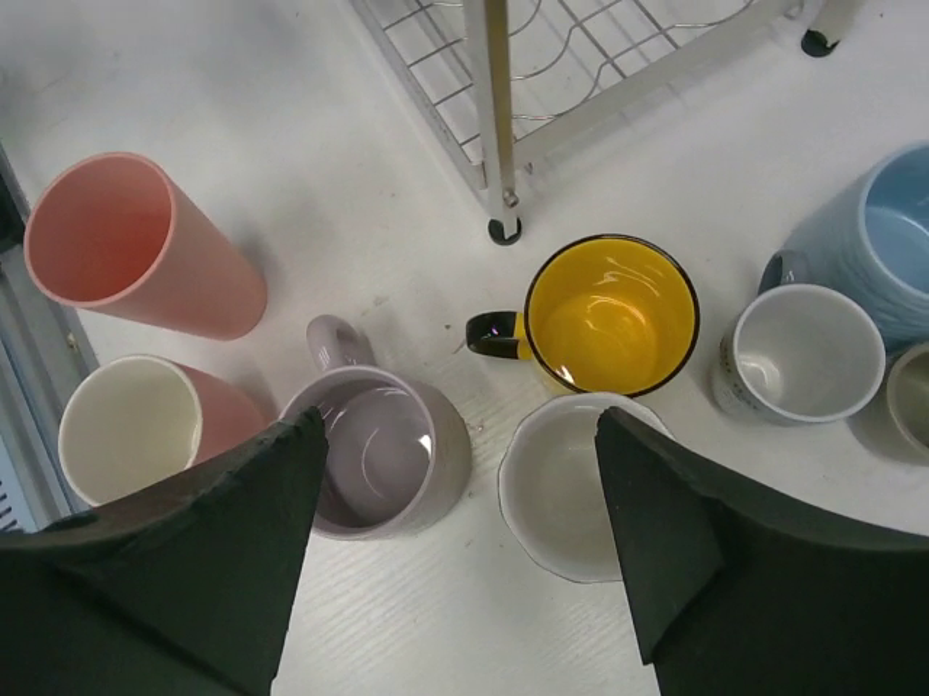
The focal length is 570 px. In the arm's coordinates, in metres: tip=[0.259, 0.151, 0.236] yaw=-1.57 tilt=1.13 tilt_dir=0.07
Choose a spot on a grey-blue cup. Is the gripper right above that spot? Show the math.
Grey-blue cup: pixel (862, 245)
Going straight down, the gripper lands at: (511, 460)
Offset right in the image ≈ 0.185 m
Offset up in the image ≈ 0.103 m
Image right, in the arm's axes = (cos(yaw), sin(yaw)) = (cos(-1.57), sin(-1.57)) = (0.001, -1.000)
Image up, in the arm's axes = (-sin(yaw), cos(yaw)) = (1.000, 0.001)
Move = offset right × image right + offset up × image up = 0.185 × (0.001, -1.000) + 0.103 × (1.000, 0.001) = (0.103, -0.185) m
Goal = tip + move = (0.259, 0.151) + (0.103, -0.185) = (0.362, -0.034) m
Distance to move = √(0.103² + (-0.185)²) = 0.212 m
Lined up (within 0.02 m)? 0.212 ≥ 0.02, so no
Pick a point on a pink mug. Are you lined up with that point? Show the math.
Pink mug: pixel (121, 245)
Going straight down, the gripper lands at: (511, 460)
Offset right in the image ≈ -0.233 m
Offset up in the image ≈ 0.125 m
Image right, in the arm's axes = (cos(yaw), sin(yaw)) = (cos(-1.57), sin(-1.57)) = (0.001, -1.000)
Image up, in the arm's axes = (-sin(yaw), cos(yaw)) = (1.000, 0.001)
Move = offset right × image right + offset up × image up = -0.233 × (0.001, -1.000) + 0.125 × (1.000, 0.001) = (0.125, 0.233) m
Goal = tip + move = (0.259, 0.151) + (0.125, 0.233) = (0.384, 0.384) m
Distance to move = √(0.125² + 0.233²) = 0.264 m
Lined up (within 0.02 m)? 0.264 ≥ 0.02, so no
